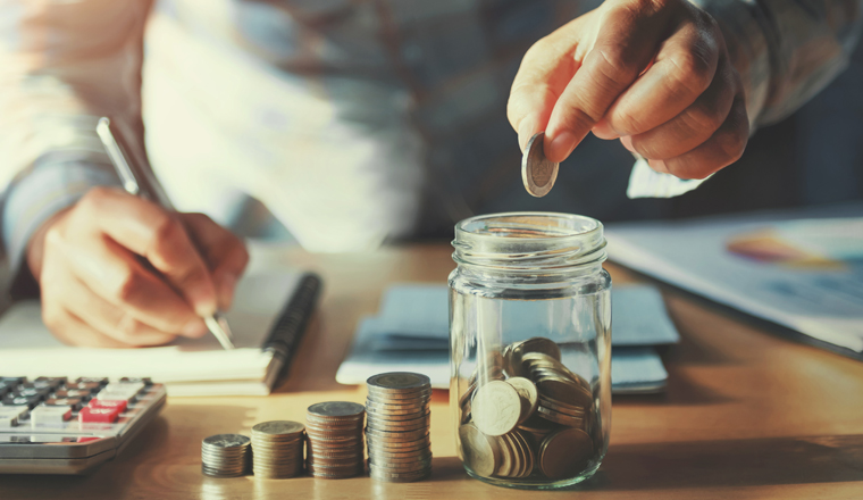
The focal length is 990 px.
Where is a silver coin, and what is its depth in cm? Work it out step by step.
Location: (400, 396)
Edge pixels: (368, 396), (430, 396)
Size in the image = 430 - 368 = 62 px
Real size: about 2.2 cm
Depth = focal length * real size / size in the image = 990 * 2.2 / 62 = 35.1 cm
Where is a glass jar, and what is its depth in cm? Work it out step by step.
Location: (529, 349)
Edge pixels: (527, 213), (531, 488)
Size in the image = sqrt((531 - 527)^2 + (488 - 213)^2) = 275 px
Real size: about 10.0 cm
Depth = focal length * real size / size in the image = 990 * 10.0 / 275 = 36.0 cm
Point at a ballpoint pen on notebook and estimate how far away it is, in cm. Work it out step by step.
Location: (154, 194)
Edge pixels: (102, 117), (232, 347)
Size in the image = sqrt((232 - 102)^2 + (347 - 117)^2) = 264 px
Real size: about 14.1 cm
Depth = focal length * real size / size in the image = 990 * 14.1 / 264 = 52.9 cm
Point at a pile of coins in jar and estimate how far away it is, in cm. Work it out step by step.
Location: (527, 415)
Edge pixels: (474, 373), (587, 461)
Size in the image = sqrt((587 - 474)^2 + (461 - 373)^2) = 143 px
Real size: about 5.0 cm
Depth = focal length * real size / size in the image = 990 * 5.0 / 143 = 34.6 cm
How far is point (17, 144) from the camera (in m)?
0.65
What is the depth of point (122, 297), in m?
0.48
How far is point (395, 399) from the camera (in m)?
0.35
